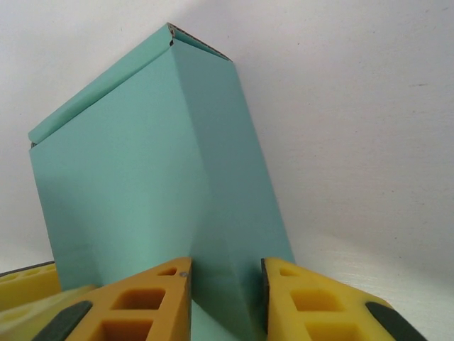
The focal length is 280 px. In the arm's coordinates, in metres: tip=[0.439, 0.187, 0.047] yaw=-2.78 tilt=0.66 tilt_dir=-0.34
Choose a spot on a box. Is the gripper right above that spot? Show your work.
Box: at (142, 191)
Where the gripper would land: (231, 275)
Offset right in the picture ≈ -0.032 m
Offset up in the picture ≈ 0.028 m
Picture right, in the arm's axes = (cos(yaw), sin(yaw)) = (cos(-2.78), sin(-2.78)) = (-0.935, -0.354)
Picture up, in the arm's axes = (-sin(yaw), cos(yaw)) = (0.354, -0.935)
Move = offset right × picture right + offset up × picture up = -0.032 × (-0.935, -0.354) + 0.028 × (0.354, -0.935) = (0.040, -0.015) m
New position = tip + move = (0.439, 0.187) + (0.040, -0.015) = (0.479, 0.172) m
Distance to move = √(0.040² + (-0.015)²) = 0.043 m
Lined up (within 0.02 m)? 0.043 ≥ 0.02, so no
